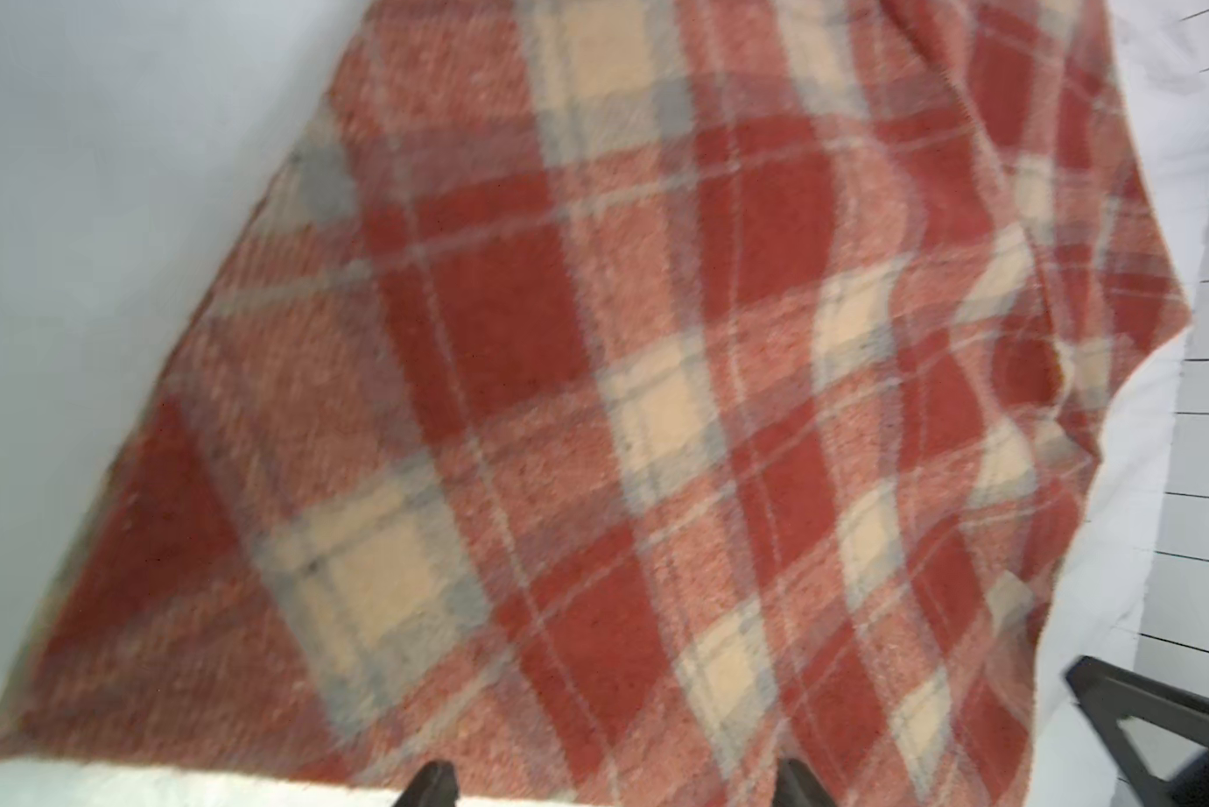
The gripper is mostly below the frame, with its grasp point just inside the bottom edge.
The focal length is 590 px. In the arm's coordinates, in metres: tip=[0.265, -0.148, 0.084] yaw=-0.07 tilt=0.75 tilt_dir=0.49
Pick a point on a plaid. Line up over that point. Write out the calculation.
Plaid: pixel (595, 487)
Going straight down, the gripper lands at: (427, 647)
Gap right in the picture ≈ 0.049 m
Gap up in the picture ≈ 0.032 m
Picture right, in the arm's axes = (cos(yaw), sin(yaw)) = (cos(-0.07), sin(-0.07)) = (0.998, -0.070)
Picture up, in the arm's axes = (-sin(yaw), cos(yaw)) = (0.070, 0.998)
Move = gap right · picture right + gap up · picture up = 0.049 · (0.998, -0.070) + 0.032 · (0.070, 0.998) = (0.051, 0.029) m
Goal = tip + move = (0.265, -0.148) + (0.051, 0.029) = (0.316, -0.119) m
Distance to move = √(0.051² + 0.029²) = 0.059 m
Lined up before the move (within 0.02 m)? 0.059 ≥ 0.02, so no
